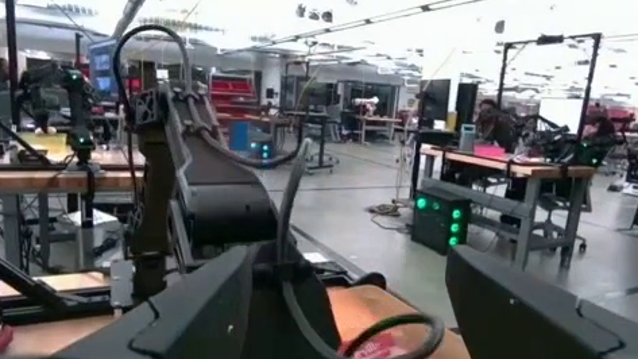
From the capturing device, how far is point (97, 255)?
2833mm

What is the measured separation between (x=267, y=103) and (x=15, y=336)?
5777mm

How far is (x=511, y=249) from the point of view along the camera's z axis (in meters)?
3.711

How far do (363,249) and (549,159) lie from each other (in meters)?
1.552

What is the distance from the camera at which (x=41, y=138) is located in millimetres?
2109

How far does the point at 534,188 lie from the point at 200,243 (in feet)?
10.675

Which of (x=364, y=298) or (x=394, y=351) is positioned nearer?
(x=394, y=351)

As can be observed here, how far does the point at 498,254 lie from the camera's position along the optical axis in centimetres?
358.2

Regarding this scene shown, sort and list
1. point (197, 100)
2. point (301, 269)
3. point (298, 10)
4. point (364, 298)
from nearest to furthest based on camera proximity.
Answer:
point (301, 269), point (197, 100), point (364, 298), point (298, 10)

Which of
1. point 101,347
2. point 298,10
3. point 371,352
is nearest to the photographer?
point 101,347

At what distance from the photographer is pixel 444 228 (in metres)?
3.564

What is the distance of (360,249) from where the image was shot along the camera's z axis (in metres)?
3.538

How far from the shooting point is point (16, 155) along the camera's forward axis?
1.911 m

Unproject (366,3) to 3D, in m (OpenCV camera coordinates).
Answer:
(0.599, -2.234, 5.608)

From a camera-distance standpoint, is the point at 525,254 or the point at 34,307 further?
the point at 525,254

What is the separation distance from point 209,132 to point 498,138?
369.7 centimetres

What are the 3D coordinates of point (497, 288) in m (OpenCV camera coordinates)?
(0.033, 0.020, 0.081)

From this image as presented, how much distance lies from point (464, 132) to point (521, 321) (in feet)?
12.405

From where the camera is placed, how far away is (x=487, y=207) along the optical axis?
3453mm

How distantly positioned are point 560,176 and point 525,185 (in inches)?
13.33

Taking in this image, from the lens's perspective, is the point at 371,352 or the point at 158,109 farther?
the point at 371,352

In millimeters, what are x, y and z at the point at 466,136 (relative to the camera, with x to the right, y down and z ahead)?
(1215, -350, 3640)

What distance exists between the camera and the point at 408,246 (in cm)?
370.2
